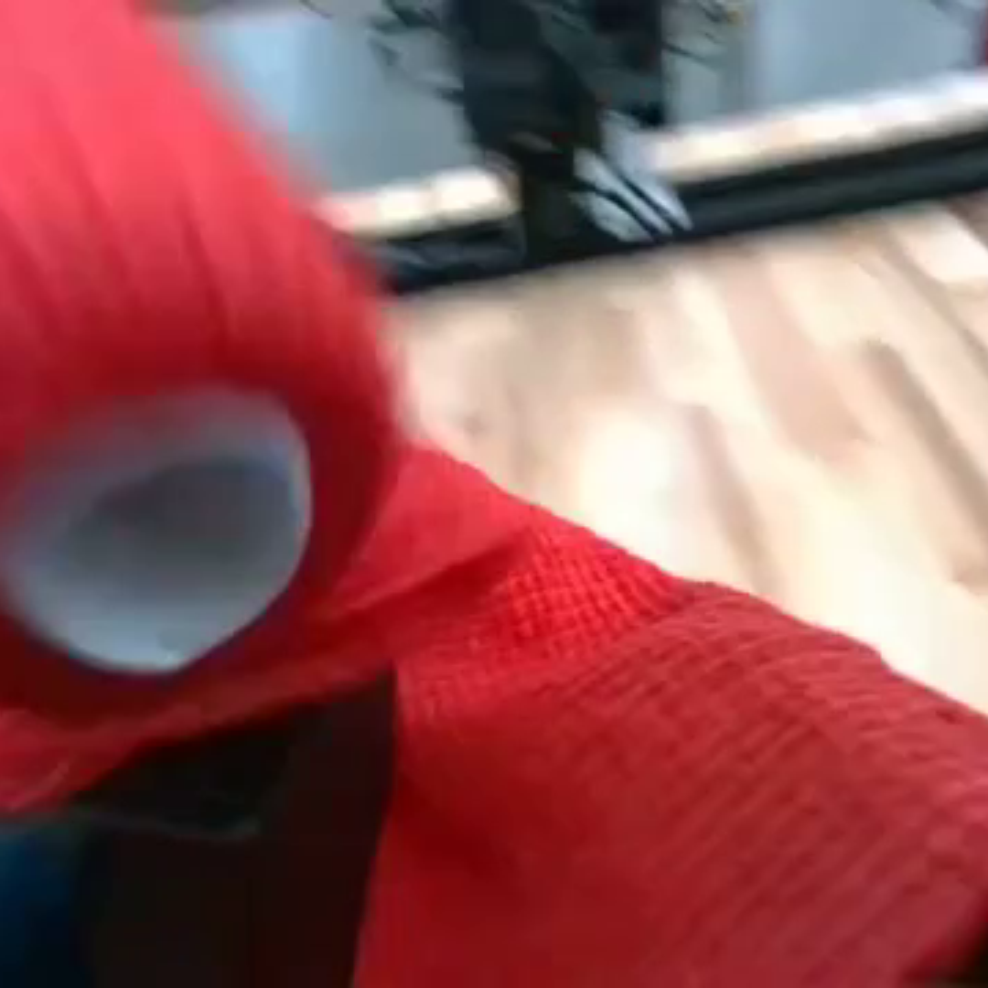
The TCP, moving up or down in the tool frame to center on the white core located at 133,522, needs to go 0.029 m up.
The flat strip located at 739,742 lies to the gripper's right.
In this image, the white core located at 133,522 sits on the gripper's left.
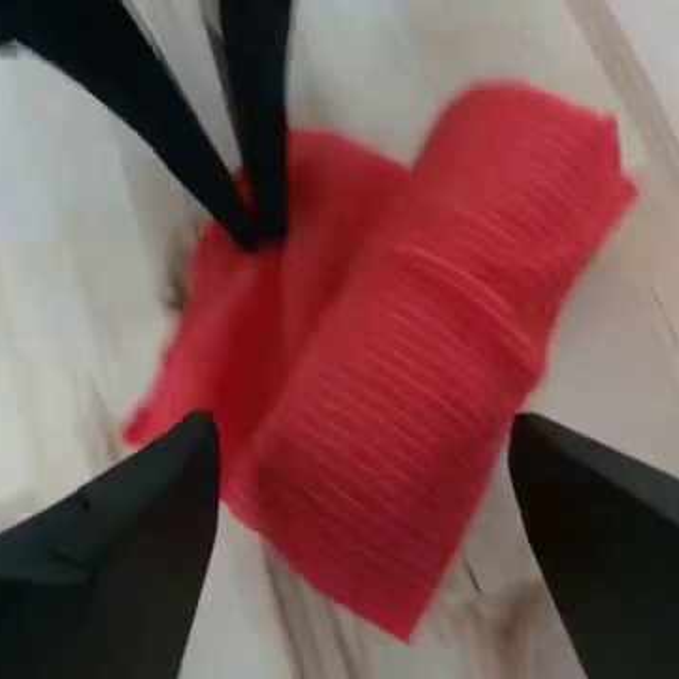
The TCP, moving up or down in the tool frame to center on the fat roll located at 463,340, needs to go 0.017 m up.
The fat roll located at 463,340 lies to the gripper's right.
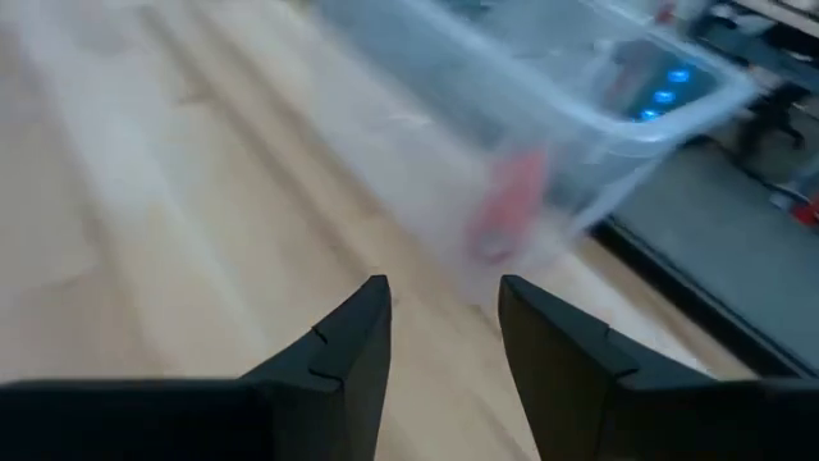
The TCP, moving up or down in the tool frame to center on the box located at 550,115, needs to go 0.039 m up.
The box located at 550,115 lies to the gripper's right.
